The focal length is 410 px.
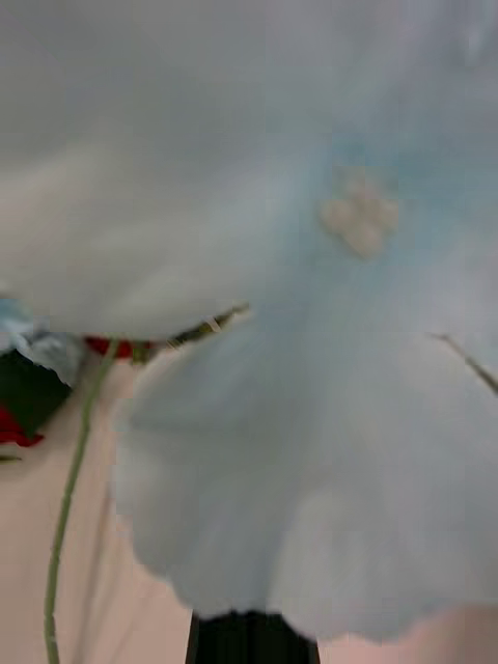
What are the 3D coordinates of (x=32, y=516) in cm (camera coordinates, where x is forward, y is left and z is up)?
(27.8, 14.6, -12.6)

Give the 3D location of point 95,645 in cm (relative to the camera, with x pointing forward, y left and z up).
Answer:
(24.3, 8.9, -18.8)

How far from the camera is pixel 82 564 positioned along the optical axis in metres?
0.26

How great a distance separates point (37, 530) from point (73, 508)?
2.8 cm

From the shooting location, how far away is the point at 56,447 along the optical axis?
0.960 feet

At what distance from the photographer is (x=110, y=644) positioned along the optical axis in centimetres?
24.2

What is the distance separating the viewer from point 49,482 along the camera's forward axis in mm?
284

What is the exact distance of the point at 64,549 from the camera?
0.27 meters

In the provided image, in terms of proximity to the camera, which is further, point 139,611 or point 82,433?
point 82,433

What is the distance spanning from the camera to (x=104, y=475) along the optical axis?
0.28 metres

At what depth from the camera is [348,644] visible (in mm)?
220

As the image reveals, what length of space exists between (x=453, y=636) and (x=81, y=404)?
0.884 ft

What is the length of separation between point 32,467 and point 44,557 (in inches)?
2.39

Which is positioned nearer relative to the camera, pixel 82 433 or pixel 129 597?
pixel 129 597

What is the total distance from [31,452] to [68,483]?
0.138 feet

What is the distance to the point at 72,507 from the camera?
0.28m

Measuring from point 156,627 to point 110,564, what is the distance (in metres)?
0.05

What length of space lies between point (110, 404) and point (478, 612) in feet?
0.84

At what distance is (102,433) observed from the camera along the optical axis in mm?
290

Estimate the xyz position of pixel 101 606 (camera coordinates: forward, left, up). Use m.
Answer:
(0.250, 0.089, -0.169)
